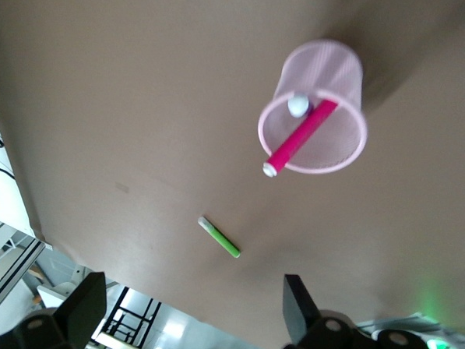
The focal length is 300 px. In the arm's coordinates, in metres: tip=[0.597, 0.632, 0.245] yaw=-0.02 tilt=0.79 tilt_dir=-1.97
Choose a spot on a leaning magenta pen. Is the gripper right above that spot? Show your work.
Leaning magenta pen: pixel (302, 137)
Going straight down, the gripper lands at: (263, 119)
Error right in the picture ≈ 0.035 m
Error up in the picture ≈ -0.011 m
Picture right, in the arm's axes = (cos(yaw), sin(yaw)) = (cos(-0.02), sin(-0.02)) = (1.000, -0.020)
Picture up, in the arm's axes = (-sin(yaw), cos(yaw)) = (0.020, 1.000)
Move = error right × picture right + error up × picture up = 0.035 × (1.000, -0.020) + (-0.011) × (0.020, 1.000) = (0.035, -0.012) m
Target = tip + move = (0.597, 0.632) + (0.035, -0.012) = (0.632, 0.620) m
Length of the move = √(0.035² + (-0.012)²) = 0.037 m
Lined up (within 0.02 m)? 0.037 ≥ 0.02, so no
